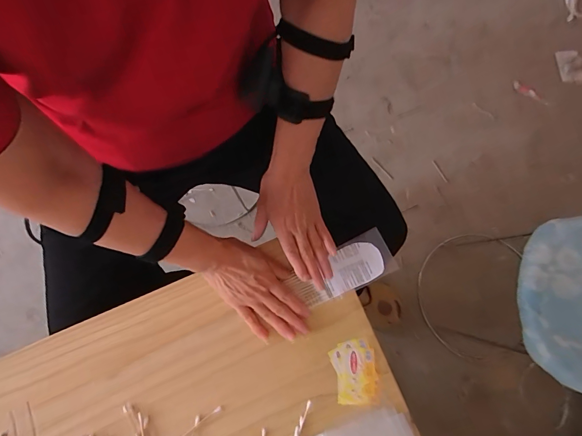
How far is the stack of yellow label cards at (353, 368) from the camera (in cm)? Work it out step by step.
Opposite edges: (349, 340), (362, 405)
Real size: about 9.1 cm
Apparent size = sqrt((362 - 349)^2 + (405 - 340)^2) = 66 px
Focal length: about 350 px
Distance = focal length * real size / apparent size = 350 * 9.1 / 66 = 48.3 cm
